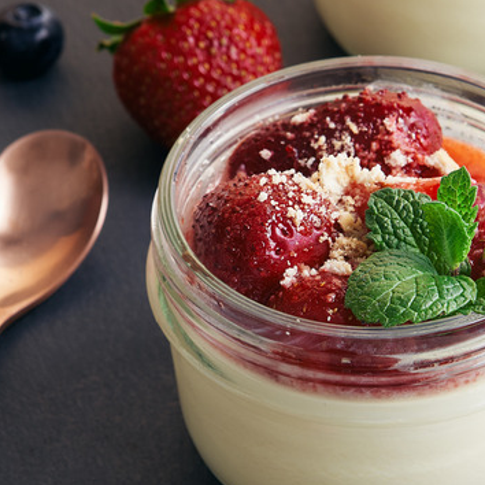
Distance of the white cream dessert @ column 336, row 369 relative to the spoon bowl @ column 36, row 217 (metres)? No need to be exact. Leave out the unit. 0.12
which one is more distant the mint sprig @ column 445, row 243 or the spoon bowl @ column 36, row 217 spoon bowl
What's the 3D distance the clear glass jar @ column 369, row 382 to the strawberry @ column 350, row 136 (metres)? No need to be exact. Leave out the unit. 0.05
Looking at this photo, what's the depth of the clear glass jar @ column 369, row 382 (metres)? No need to be exact. Leave out the unit. 0.29
How long would the strawberry @ column 350, row 136 be if I held it up to a ruler (metres)? No need to be exact. Leave out the unit. 0.04
